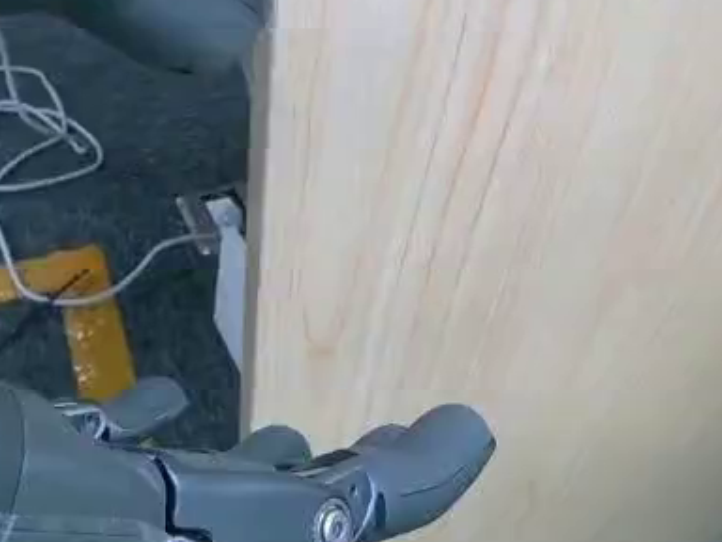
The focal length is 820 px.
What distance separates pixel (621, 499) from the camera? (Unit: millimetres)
Somewhere near 598 mm.
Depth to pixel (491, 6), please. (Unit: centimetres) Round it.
24 cm or so.
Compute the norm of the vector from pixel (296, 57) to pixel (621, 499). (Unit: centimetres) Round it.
Roughly 48 cm.
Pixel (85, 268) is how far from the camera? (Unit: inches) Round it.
37 in from the camera.
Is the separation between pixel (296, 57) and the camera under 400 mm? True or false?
True
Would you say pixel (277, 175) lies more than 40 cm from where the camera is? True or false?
False
